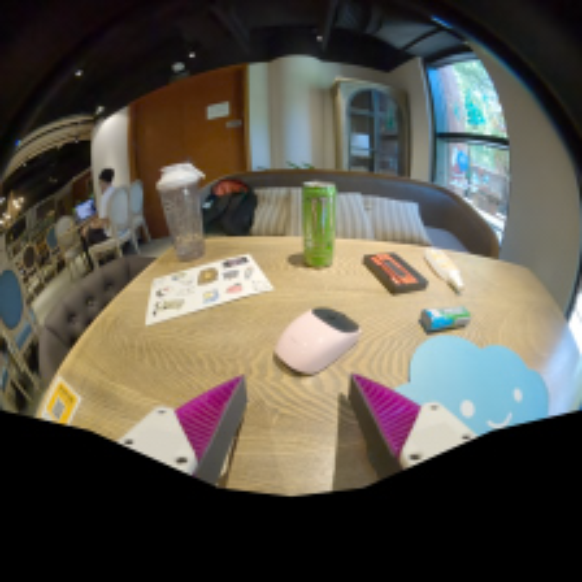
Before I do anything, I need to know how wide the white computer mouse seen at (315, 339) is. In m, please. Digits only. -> 0.062
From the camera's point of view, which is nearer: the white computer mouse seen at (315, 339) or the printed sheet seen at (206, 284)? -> white computer mouse
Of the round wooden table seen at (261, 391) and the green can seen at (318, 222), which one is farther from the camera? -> green can
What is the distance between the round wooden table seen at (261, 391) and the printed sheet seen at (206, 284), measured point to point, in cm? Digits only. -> 23.8
